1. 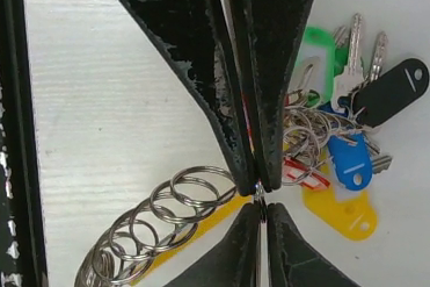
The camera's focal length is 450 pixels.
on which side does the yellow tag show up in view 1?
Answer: right
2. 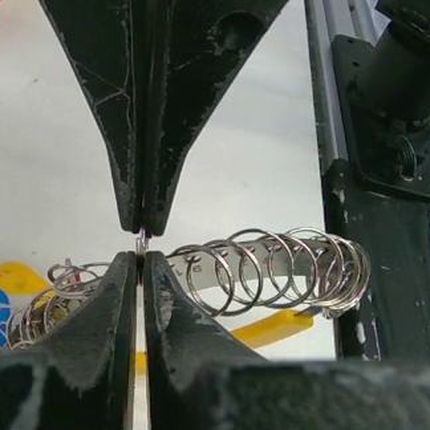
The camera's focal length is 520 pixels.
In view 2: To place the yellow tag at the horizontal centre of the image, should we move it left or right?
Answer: right
